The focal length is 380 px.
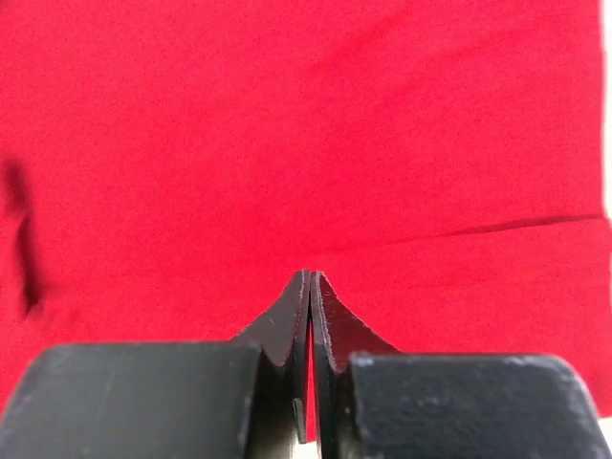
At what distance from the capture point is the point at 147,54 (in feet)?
0.761

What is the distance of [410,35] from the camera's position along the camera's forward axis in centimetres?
22.3

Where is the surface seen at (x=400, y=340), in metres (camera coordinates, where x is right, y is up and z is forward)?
(0.055, -0.067, 0.240)

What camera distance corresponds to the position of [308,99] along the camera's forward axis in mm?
230

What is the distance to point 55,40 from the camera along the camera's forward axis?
233mm

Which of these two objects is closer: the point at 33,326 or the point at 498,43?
the point at 498,43

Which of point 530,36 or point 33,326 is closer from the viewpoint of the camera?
point 530,36

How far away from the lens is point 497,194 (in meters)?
0.231

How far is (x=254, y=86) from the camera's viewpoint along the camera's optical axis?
0.231 meters

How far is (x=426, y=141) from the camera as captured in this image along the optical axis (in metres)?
0.230

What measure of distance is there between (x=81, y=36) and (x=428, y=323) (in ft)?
0.929

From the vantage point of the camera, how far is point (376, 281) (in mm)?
238

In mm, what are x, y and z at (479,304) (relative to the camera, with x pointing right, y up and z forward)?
(104, -43, 235)

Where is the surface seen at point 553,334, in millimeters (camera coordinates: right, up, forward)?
(150, -62, 234)

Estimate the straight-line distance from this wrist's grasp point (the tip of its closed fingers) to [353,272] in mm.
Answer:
93

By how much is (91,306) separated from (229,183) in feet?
0.404

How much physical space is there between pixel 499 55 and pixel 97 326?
30.5cm

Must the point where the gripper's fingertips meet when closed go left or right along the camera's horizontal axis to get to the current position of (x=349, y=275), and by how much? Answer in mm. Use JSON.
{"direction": "right", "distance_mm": 24}

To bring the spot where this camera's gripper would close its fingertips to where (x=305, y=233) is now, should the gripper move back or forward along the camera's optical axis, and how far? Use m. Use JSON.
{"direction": "forward", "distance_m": 0.089}

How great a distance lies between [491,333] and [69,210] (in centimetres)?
28.2

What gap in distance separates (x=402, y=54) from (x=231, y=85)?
10.5cm

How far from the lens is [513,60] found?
22.1 centimetres

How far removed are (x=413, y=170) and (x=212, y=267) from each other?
5.53 inches

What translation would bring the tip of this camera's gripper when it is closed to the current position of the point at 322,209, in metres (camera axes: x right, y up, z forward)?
(0.007, 0.034, 0.087)
